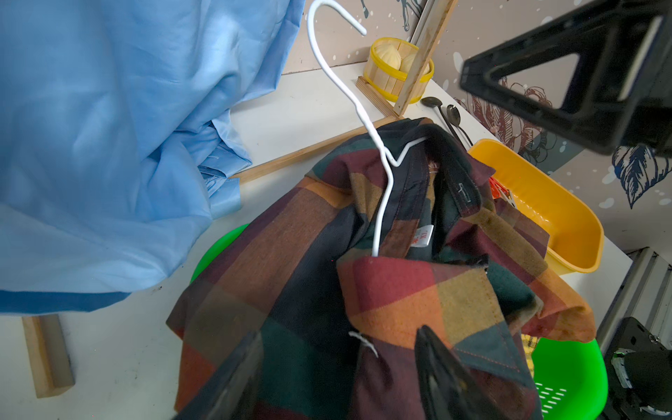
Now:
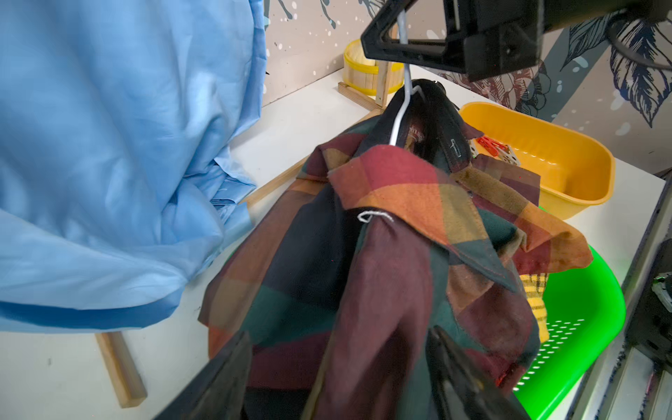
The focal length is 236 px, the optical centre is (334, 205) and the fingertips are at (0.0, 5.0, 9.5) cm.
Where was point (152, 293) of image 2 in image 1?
[118, 286]
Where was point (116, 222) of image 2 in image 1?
[82, 175]
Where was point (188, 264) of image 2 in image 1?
[172, 255]
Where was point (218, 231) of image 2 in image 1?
[206, 210]
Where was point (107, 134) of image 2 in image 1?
[97, 60]
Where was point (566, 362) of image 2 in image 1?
out of view
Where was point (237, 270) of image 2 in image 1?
[233, 281]
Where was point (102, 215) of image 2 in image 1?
[64, 163]
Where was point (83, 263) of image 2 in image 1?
[29, 239]
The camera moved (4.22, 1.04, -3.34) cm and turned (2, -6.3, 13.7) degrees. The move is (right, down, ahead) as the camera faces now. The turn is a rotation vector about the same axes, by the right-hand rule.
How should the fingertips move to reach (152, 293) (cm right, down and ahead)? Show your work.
Match in image 1: (118, 286)
Lens distortion: small
With the camera's turn undone = (118, 286) rotated by (-2, 6.3, -13.7) degrees = (182, 331)
Disparity in y = 331 - 293 = 38 px
Pixels from centre = 331 - 205 = 126 px
Depth = (focal length × move down - pixels from centre × move ahead) / disparity = (236 × 1.04 - 126 × (-3.34)) / 38 = (245.44 - (-420.84)) / 38 = 666.28 / 38 = 17.5 cm
Right of the camera ≈ -13.5 cm
Down from the camera ≈ 6.2 cm
Offset = (right, down, depth) - fingertips = (-13.5, 6.2, 17.5) - (0.0, 5.0, 9.5) = (-13.5, 1.2, 8.0) cm
Is that point where the fingertips would close? no
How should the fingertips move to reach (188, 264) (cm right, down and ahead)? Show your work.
Match in image 1: (172, 255)
Lens distortion: small
With the camera's turn undone = (172, 255) rotated by (-2, 6.3, -13.7) degrees = (222, 292)
Disparity in x = 222 - 188 = 34 px
Pixels from centre = 222 - 334 = -112 px
Depth = (focal length × move right - pixels from centre × move ahead) / disparity = (236 × 4.22 - (-112) × (-3.34)) / 34 = (995.92 - 374.08) / 34 = 621.84 / 34 = 18.3 cm
Right of the camera ≈ -11.3 cm
Down from the camera ≈ 4.3 cm
Offset = (right, down, depth) - fingertips = (-11.3, 4.3, 18.3) - (0.0, 5.0, 9.5) = (-11.3, -0.7, 8.8) cm
Is that point where the fingertips would close? no
